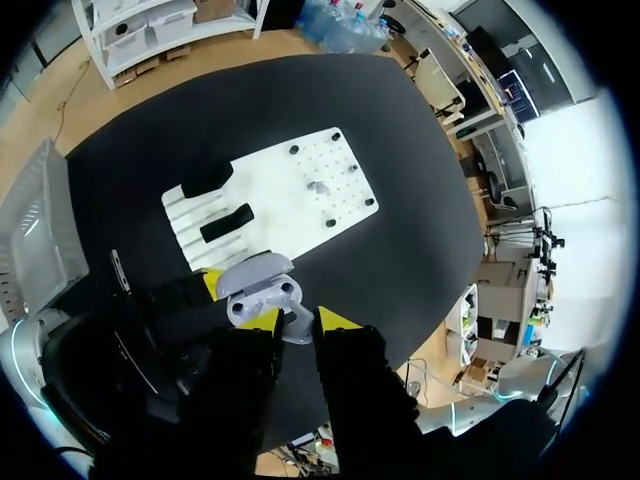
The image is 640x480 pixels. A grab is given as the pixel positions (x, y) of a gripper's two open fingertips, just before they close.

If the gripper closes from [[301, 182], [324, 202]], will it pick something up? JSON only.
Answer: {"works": true}

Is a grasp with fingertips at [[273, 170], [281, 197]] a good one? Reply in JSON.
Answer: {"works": false, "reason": "misses"}

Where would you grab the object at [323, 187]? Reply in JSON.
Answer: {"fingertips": [[296, 187], [333, 193]]}

